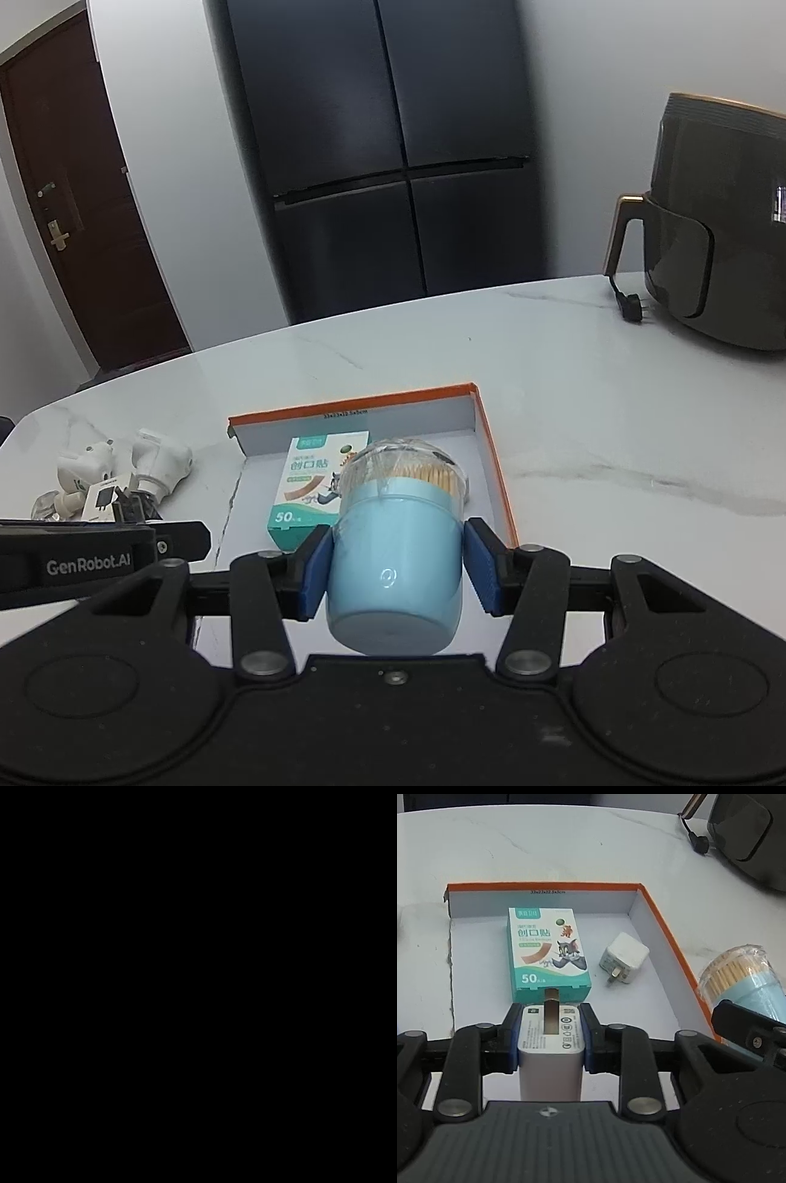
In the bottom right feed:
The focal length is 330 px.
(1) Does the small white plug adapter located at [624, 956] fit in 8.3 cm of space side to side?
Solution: yes
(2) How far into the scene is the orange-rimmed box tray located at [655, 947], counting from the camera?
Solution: around 35.9 cm
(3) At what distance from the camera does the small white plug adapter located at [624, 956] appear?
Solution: around 32.9 cm
